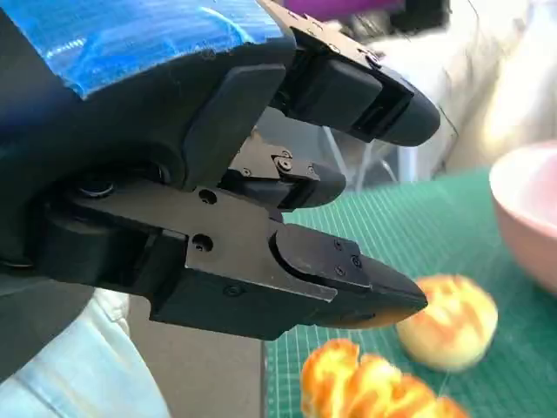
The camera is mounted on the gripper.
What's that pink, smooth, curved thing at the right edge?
It looks like a pink bowl, partly cut off by the edge of the photo.
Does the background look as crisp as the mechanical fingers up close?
No, the background is noticeably blurrier than the fingers.
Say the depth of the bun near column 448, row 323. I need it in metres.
0.249m
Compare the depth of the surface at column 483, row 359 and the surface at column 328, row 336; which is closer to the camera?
The surface at column 483, row 359
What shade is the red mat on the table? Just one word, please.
Green
